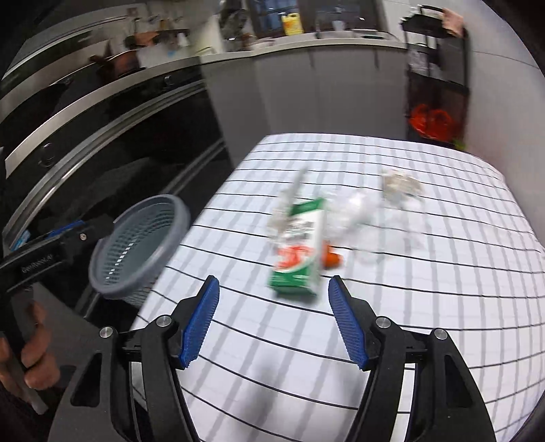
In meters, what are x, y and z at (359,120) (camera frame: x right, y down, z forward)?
(0.500, -0.650, 1.027)

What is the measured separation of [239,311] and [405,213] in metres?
0.28

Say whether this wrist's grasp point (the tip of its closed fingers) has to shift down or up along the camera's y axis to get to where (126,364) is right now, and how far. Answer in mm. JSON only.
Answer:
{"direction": "down", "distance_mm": 18}

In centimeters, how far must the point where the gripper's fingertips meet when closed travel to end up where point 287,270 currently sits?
9.4

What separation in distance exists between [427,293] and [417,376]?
18.6 cm

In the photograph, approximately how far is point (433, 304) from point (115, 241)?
2.079 feet

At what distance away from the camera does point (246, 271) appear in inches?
10.77

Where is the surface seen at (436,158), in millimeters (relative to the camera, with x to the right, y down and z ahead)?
(392, -177, 370)

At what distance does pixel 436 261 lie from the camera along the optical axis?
0.21 meters

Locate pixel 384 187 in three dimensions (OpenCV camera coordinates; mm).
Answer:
(186, -74, 313)

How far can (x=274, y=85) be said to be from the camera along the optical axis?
103.9 centimetres

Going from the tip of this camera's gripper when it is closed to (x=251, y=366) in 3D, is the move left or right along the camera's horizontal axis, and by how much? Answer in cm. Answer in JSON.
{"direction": "left", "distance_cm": 2.4}

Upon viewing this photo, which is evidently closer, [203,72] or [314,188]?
[314,188]

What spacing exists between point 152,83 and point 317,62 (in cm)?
86.6

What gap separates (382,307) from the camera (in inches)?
7.77

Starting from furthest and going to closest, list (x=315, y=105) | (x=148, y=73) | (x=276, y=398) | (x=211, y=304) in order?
1. (x=315, y=105)
2. (x=148, y=73)
3. (x=276, y=398)
4. (x=211, y=304)

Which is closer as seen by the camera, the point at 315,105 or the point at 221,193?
the point at 221,193

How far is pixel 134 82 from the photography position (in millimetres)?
392

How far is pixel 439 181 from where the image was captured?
0.32 m

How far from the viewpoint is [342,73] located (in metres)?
0.85

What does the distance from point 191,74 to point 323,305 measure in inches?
34.47

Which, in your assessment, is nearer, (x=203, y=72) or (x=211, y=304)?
(x=211, y=304)

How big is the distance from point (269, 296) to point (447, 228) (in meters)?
0.29

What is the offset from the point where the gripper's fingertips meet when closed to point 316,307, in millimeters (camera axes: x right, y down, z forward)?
(47, 48, 89)

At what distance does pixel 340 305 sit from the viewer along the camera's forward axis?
9.5 cm

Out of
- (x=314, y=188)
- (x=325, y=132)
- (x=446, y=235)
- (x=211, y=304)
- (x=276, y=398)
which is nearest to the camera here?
(x=211, y=304)

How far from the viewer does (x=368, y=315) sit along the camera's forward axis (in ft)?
0.26
